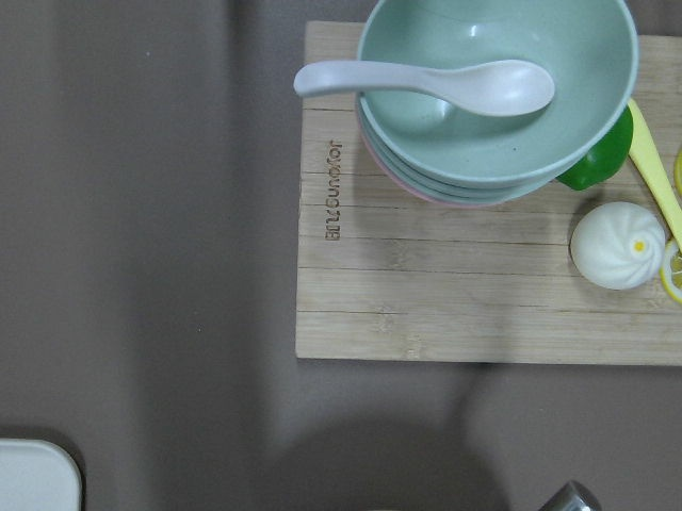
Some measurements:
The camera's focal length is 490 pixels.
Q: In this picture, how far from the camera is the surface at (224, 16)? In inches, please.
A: 14.0 in.
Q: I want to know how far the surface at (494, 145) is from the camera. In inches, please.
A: 11.4 in.
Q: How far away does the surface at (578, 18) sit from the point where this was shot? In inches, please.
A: 10.4 in.
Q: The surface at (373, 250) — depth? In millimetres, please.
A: 348 mm.
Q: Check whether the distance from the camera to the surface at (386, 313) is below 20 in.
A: Yes.
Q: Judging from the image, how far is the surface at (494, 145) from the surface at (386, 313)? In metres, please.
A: 0.135 m.
